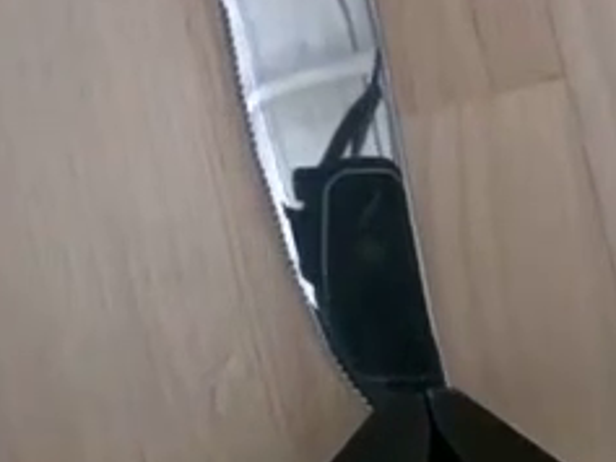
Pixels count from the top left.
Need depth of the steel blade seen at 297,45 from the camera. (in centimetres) 10.2 cm.
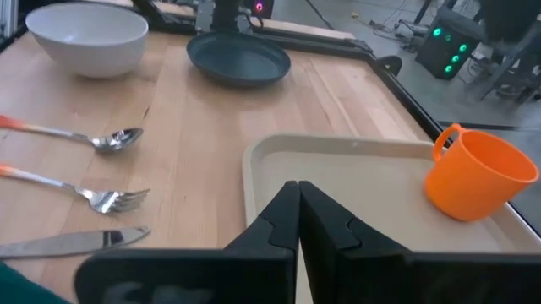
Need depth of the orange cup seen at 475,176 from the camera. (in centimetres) 31.2 cm.
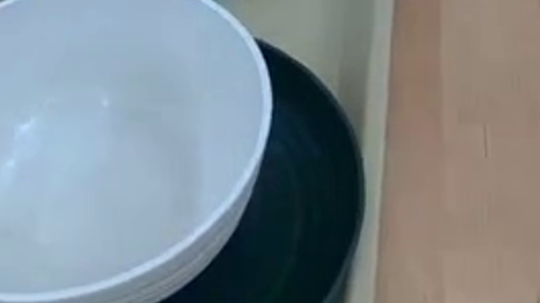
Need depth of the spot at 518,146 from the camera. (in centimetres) 32.1 cm.
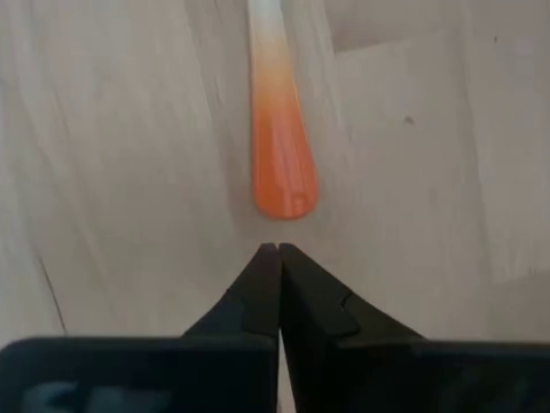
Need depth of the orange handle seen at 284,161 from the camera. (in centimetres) 11.9 cm.
